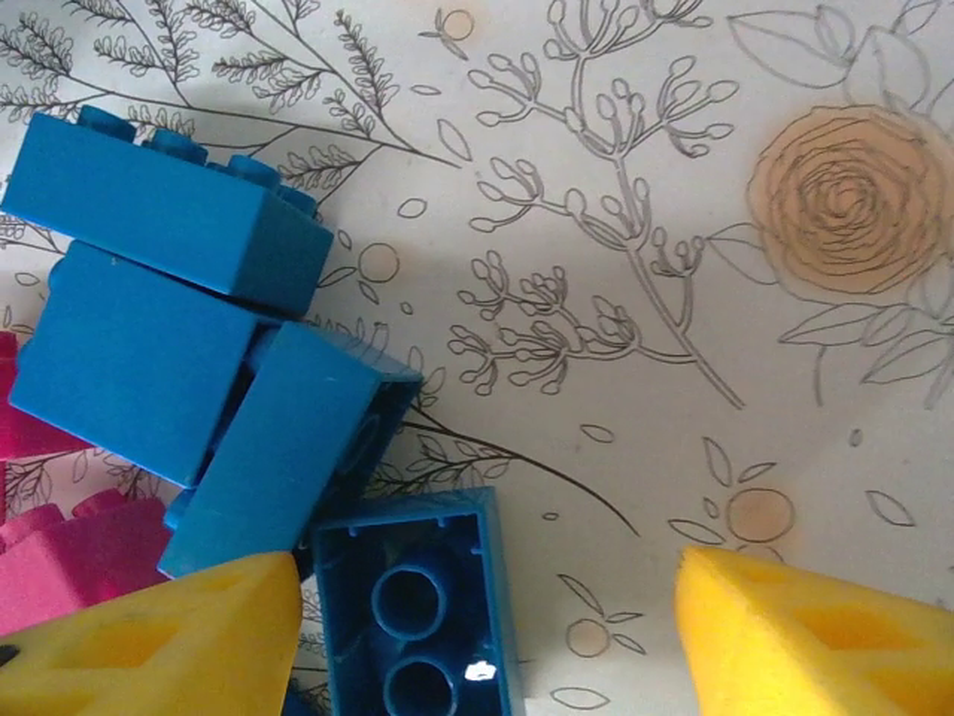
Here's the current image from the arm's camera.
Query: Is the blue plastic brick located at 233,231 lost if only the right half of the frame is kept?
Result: yes
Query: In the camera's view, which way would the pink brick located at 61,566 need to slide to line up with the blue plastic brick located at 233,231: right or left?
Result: right
